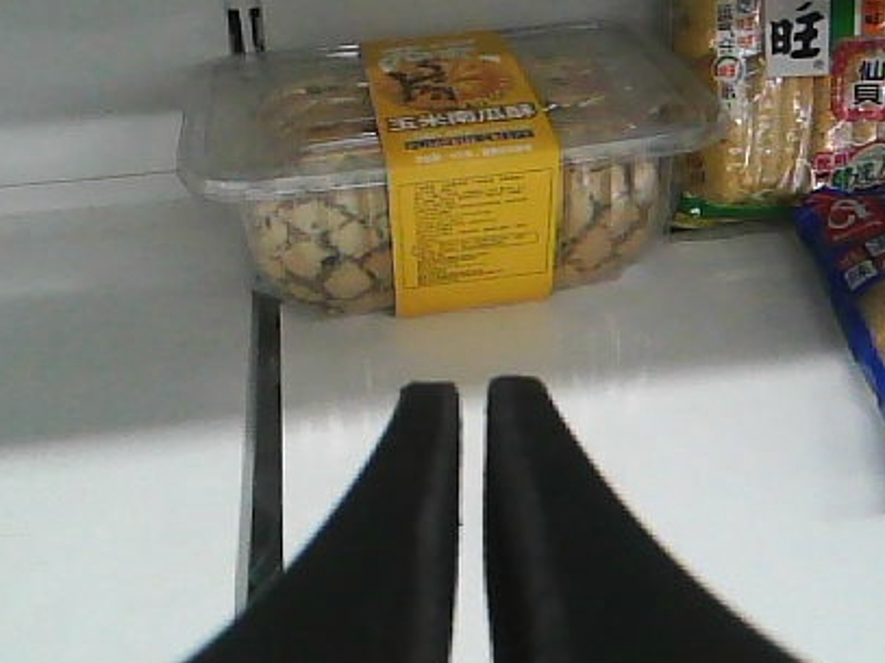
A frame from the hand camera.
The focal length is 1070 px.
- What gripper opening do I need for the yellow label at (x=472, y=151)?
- That'd be about 2.9 inches.
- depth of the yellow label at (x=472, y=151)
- 17.7 inches, roughly.
